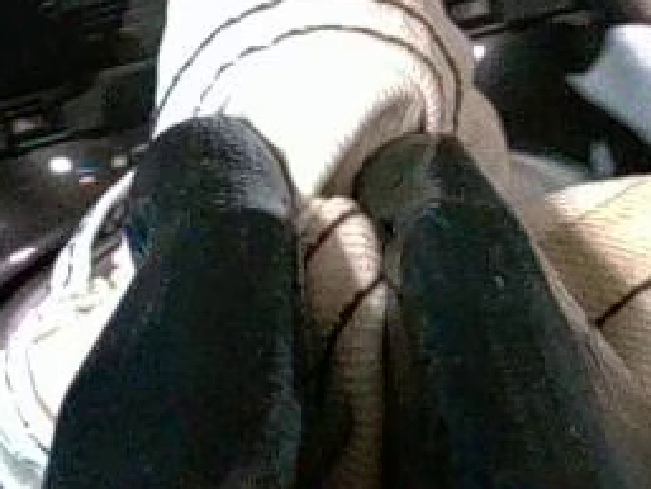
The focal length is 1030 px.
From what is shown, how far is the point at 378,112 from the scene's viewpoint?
9.7 centimetres

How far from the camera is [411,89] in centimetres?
10.1

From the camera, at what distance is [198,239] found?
0.072m

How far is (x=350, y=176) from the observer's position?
9.3 cm

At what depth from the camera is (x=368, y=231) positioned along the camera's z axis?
0.282 ft

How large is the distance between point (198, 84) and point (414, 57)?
0.023 meters

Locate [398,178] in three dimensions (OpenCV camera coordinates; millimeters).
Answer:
(6, -6, 89)

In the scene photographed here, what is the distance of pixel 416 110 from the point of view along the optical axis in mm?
100

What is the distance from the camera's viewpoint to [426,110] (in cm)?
10.1

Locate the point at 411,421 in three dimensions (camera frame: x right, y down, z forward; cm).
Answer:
(0.5, 1.1, 7.0)

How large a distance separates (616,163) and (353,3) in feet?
1.587

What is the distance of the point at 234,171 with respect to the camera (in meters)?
0.080

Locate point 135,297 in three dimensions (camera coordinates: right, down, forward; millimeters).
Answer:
(-13, 3, 69)

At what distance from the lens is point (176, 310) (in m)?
0.067

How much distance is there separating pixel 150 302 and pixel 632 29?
57.8cm
